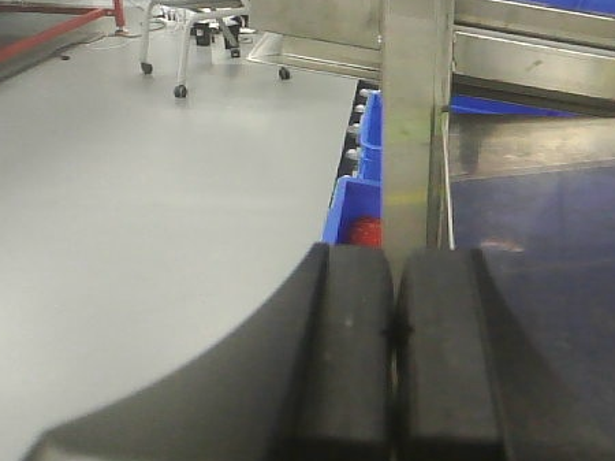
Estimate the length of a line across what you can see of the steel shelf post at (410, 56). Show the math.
Actual span ≈ 6.3 cm
Opposite edges: (381, 56), (451, 57)
Apparent span = √((451 - 381)² + (57 - 56)²) = 70 px
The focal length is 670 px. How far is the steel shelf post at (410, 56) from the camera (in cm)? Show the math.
Depth = focal length × actual span / apparent span = 670 × 6.3 / 70 = 60.3 cm
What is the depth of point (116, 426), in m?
0.062
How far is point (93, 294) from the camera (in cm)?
152.6
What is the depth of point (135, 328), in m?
1.424
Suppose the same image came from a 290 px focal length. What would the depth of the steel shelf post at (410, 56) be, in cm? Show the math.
Depth = focal length × actual span / apparent span = 290 × 6.3 / 70 = 26.1 cm
